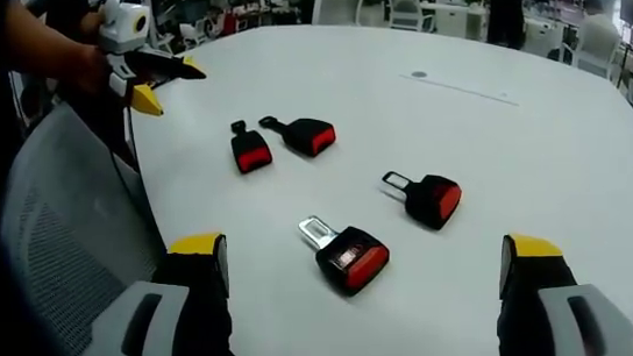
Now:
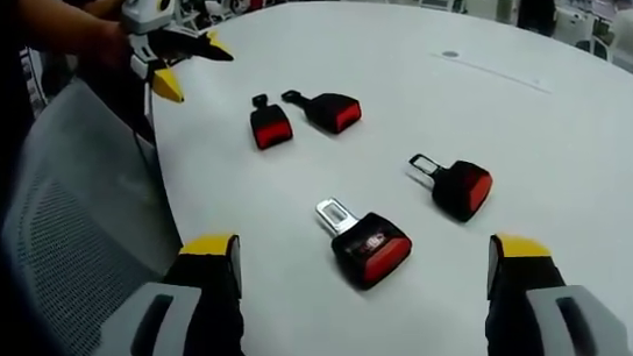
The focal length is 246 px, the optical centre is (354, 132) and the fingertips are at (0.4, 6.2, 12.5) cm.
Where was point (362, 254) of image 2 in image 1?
[344, 264]
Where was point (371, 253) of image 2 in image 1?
[353, 261]
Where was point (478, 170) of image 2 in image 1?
[447, 182]
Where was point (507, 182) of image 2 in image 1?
[477, 191]
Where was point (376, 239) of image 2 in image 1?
[356, 249]
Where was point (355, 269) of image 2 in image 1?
[339, 277]
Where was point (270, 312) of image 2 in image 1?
[263, 322]
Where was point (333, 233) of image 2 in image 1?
[316, 247]
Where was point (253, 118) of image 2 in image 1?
[233, 144]
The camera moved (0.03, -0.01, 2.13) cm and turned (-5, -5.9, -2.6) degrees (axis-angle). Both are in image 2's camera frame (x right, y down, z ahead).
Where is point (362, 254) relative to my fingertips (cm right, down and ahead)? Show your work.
Match in image 1: (344, 264)
Lens distortion: too large to triangulate
Estimated depth ≈ 16.4 cm
Right of the camera ≈ 0.6 cm
Down from the camera ≈ 8.9 cm
From the fingertips = (right, down, depth) - fingertips = (0.6, 8.9, 16.4) - (0.4, 6.2, 12.5) = (0.2, 2.7, 3.9) cm
Between the fingers? no
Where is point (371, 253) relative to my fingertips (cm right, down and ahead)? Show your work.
Match in image 1: (353, 261)
Lens distortion: too large to triangulate
Estimated depth ≈ 16.4 cm
Right of the camera ≈ 1.3 cm
Down from the camera ≈ 8.8 cm
From the fingertips = (right, down, depth) - fingertips = (1.3, 8.8, 16.4) - (0.4, 6.2, 12.5) = (0.9, 2.6, 3.9) cm
Between the fingers? no
